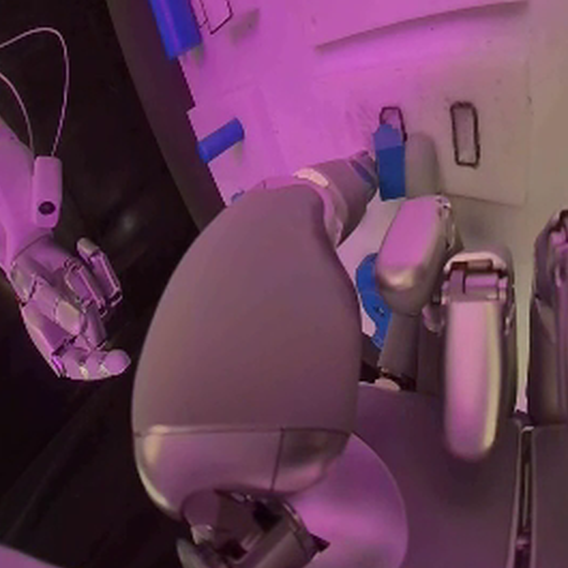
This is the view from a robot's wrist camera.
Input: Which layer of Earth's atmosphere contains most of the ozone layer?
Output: The stratosphere
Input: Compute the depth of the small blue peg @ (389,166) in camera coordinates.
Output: 12.1cm
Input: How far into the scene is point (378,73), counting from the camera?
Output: 11.4cm
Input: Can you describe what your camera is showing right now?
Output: A metallic robot hand is reaching over a pale work surface with blue pieces and dark rectangular outlines on it, while another robot hand hangs over a dark area at the left, all in purple-tinted light.
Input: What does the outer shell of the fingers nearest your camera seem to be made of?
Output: Smooth metal, or metallic-looking plastic
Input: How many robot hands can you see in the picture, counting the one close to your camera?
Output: I can see two robot hands.
